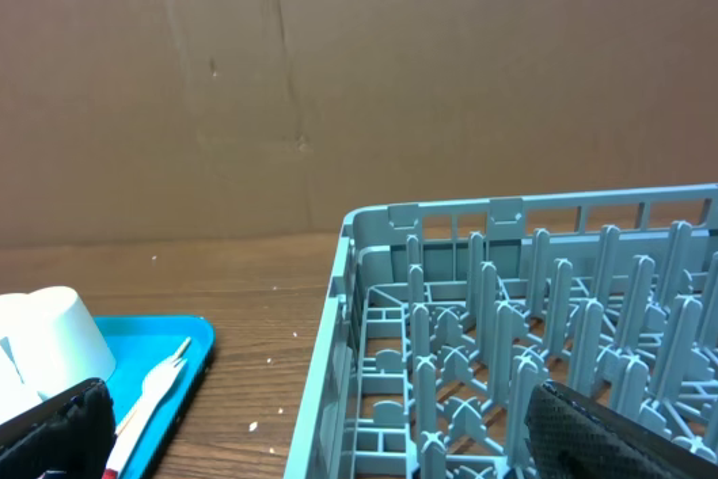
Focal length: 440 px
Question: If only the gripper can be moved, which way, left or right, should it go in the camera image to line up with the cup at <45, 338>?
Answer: left

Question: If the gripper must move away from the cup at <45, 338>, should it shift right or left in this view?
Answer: right

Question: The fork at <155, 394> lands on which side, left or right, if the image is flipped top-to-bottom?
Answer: left

